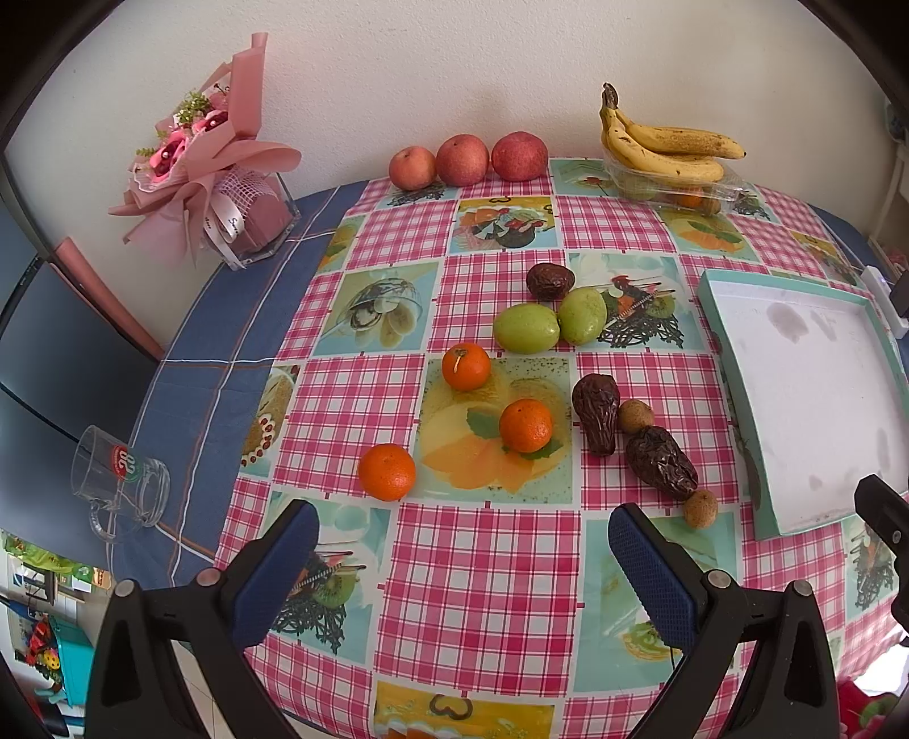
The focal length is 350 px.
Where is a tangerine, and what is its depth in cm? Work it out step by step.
Position in the image: (386, 470)
Edge pixels: (366, 451), (407, 492)
Apparent span = sqrt((407 - 366)^2 + (492 - 451)^2) = 58 px
Real span ≈ 3.8 cm
Distance = focal length * real span / apparent span = 350 * 3.8 / 58 = 22.9 cm
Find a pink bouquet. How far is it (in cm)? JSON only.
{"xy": [209, 186], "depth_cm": 25.5}
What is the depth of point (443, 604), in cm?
19.5
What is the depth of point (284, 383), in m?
0.316
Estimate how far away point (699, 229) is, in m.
0.305
